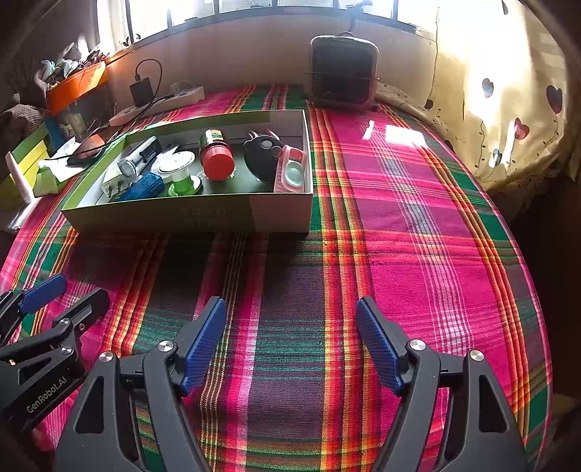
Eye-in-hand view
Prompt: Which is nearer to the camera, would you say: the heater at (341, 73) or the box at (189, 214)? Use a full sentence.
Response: Of the box at (189, 214) and the heater at (341, 73), the one nearer the lens is the box.

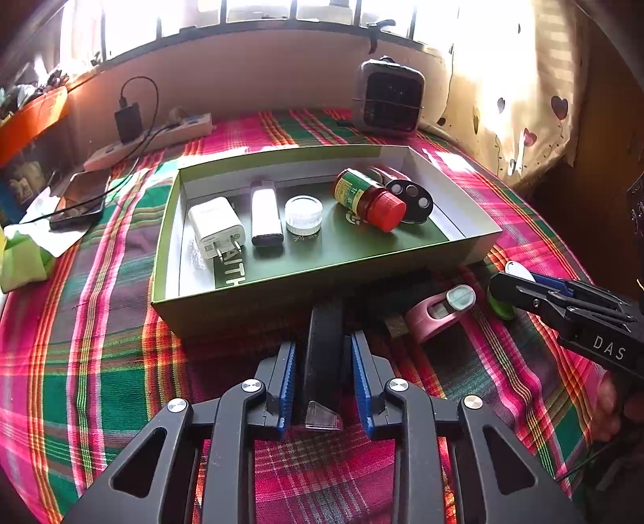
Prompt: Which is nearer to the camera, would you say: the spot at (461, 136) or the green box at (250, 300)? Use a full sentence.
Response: Of the green box at (250, 300) and the spot at (461, 136), the one nearer the lens is the green box at (250, 300).

